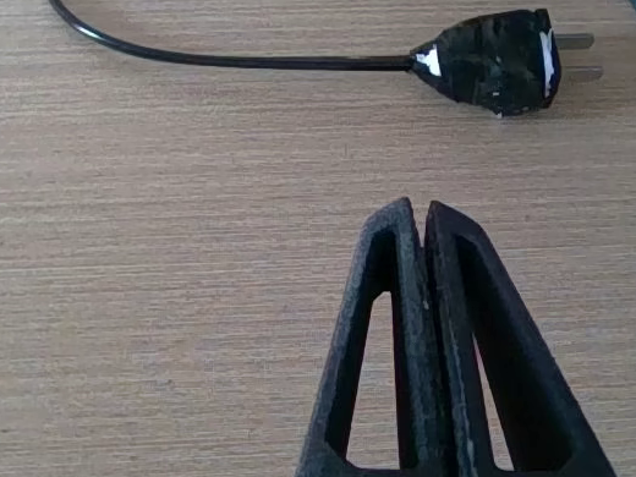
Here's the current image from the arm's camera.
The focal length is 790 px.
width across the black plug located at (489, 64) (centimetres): 4.1
